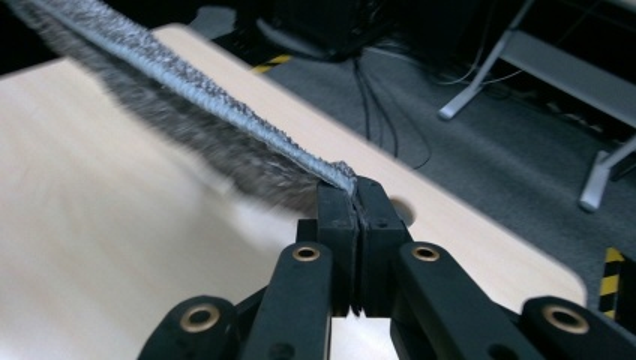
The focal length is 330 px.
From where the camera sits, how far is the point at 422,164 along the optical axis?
151.2cm

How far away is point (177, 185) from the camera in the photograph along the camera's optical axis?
40.4cm

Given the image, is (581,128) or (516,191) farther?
(581,128)

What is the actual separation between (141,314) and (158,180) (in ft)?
0.528

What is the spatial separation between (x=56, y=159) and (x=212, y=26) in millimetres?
1782

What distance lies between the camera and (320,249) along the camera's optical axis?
74 mm

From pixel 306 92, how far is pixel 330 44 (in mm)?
391

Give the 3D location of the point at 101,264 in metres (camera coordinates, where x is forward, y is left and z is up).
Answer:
(0.329, 0.220, -0.087)

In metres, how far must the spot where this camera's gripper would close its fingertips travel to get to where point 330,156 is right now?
0.370

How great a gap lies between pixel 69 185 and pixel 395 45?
7.083 feet

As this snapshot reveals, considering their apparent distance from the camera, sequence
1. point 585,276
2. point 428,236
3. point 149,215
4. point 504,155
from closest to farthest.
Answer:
point 149,215 < point 428,236 < point 585,276 < point 504,155

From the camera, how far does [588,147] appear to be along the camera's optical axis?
1.859m

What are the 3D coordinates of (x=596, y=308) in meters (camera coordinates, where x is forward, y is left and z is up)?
(1.216, -1.047, -0.483)

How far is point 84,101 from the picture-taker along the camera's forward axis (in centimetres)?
46.1

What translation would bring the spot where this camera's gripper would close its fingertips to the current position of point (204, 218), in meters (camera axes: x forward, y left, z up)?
(0.270, 0.141, -0.039)

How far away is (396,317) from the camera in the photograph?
7.7 centimetres

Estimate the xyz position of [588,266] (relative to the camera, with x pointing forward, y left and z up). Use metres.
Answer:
(1.328, -1.113, -0.356)

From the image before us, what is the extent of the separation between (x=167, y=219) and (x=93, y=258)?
0.079 meters

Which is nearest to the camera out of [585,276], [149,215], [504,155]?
[149,215]

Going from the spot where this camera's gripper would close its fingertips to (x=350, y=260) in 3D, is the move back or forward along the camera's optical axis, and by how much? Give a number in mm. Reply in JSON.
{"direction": "back", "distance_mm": 32}

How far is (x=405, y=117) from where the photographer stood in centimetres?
170.7

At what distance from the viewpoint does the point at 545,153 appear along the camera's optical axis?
68.54 inches

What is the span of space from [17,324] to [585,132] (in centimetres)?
254.7

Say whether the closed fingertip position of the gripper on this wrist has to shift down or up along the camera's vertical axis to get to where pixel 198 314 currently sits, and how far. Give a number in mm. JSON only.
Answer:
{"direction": "down", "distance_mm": 18}

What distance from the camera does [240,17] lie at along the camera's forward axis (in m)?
1.855

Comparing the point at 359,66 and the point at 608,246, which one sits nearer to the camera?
the point at 608,246

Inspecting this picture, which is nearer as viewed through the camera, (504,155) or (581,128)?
(504,155)
